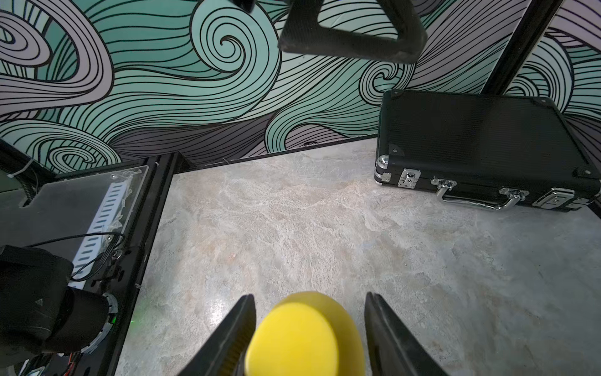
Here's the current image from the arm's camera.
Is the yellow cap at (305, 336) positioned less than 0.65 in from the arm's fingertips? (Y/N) N
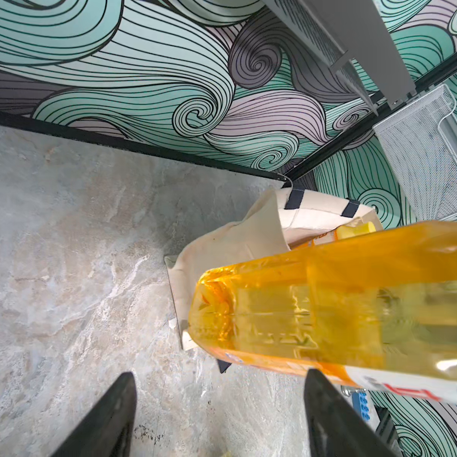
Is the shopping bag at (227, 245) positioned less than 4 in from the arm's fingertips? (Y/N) N
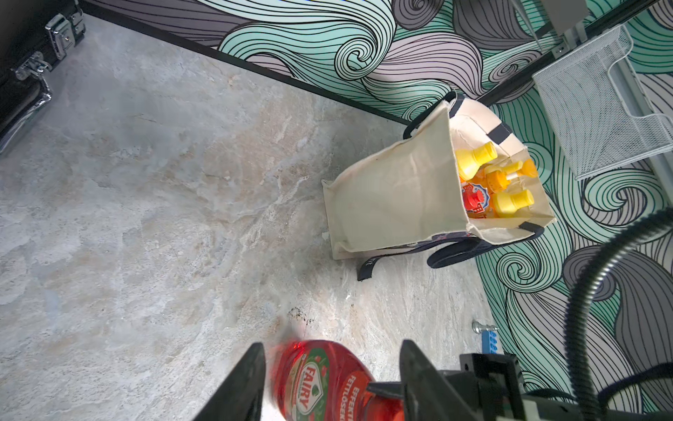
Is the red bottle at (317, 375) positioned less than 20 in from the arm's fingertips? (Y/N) Y
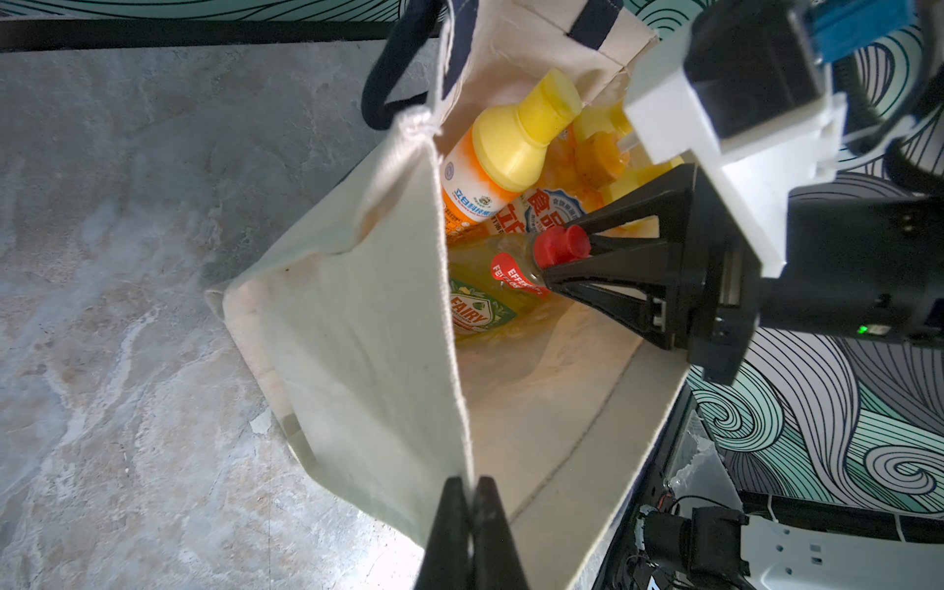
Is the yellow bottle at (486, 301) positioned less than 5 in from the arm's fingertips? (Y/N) N
